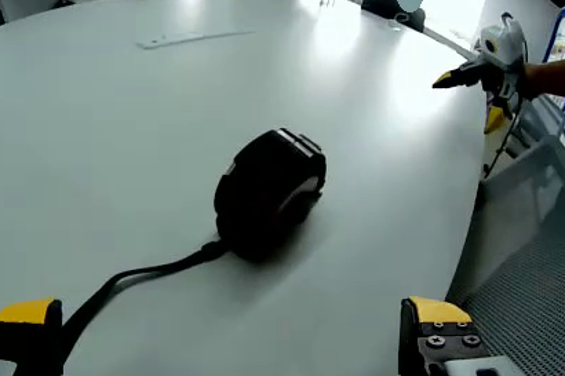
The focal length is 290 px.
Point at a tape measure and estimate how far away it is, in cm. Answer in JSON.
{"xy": [272, 192], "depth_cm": 17.9}
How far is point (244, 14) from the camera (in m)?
0.817
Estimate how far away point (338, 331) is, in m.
0.185
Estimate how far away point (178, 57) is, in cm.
49.5
